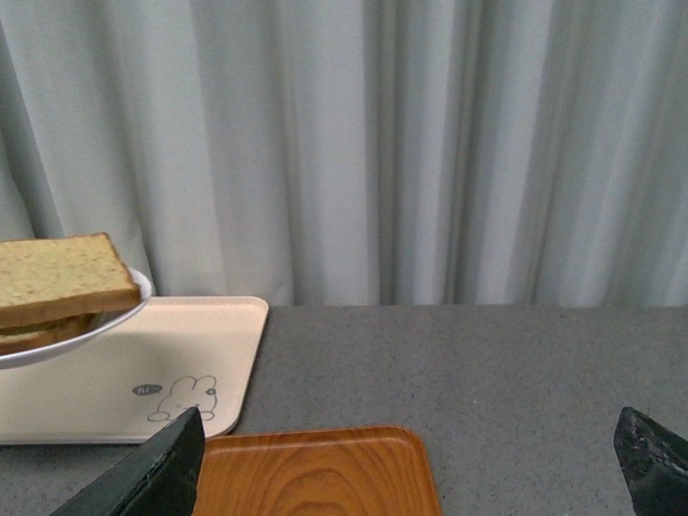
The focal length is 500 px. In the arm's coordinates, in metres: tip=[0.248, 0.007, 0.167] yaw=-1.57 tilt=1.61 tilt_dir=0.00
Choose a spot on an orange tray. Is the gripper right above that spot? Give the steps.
Orange tray: pixel (314, 515)
Spot straight below the gripper: below the image
Error right in the image ≈ -0.051 m
Error up in the image ≈ 0.198 m
Image right, in the arm's axes = (cos(yaw), sin(yaw)) = (cos(-1.57), sin(-1.57)) = (0.001, -1.000)
Image up, in the arm's axes = (-sin(yaw), cos(yaw)) = (1.000, 0.001)
Move = error right × image right + error up × image up = -0.051 × (0.001, -1.000) + 0.198 × (1.000, 0.001) = (0.198, 0.051) m
Goal = tip + move = (0.248, 0.007) + (0.198, 0.051) = (0.446, 0.058) m
Length of the move = √(0.198² + 0.051²) = 0.204 m
Lined up (within 0.02 m)? 0.204 ≥ 0.02, so no
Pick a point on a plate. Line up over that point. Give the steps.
Plate: pixel (104, 320)
Spot straight below the gripper: below the image
Error right in the image ≈ -0.228 m
Error up in the image ≈ 0.289 m
Image right, in the arm's axes = (cos(yaw), sin(yaw)) = (cos(-1.57), sin(-1.57)) = (0.001, -1.000)
Image up, in the arm's axes = (-sin(yaw), cos(yaw)) = (1.000, 0.001)
Move = error right × image right + error up × image up = -0.228 × (0.001, -1.000) + 0.289 × (1.000, 0.001) = (0.289, 0.228) m
Goal = tip + move = (0.248, 0.007) + (0.289, 0.228) = (0.537, 0.235) m
Length of the move = √(0.289² + 0.228²) = 0.368 m
Lined up before the move (within 0.02 m)? 0.368 ≥ 0.02, so no
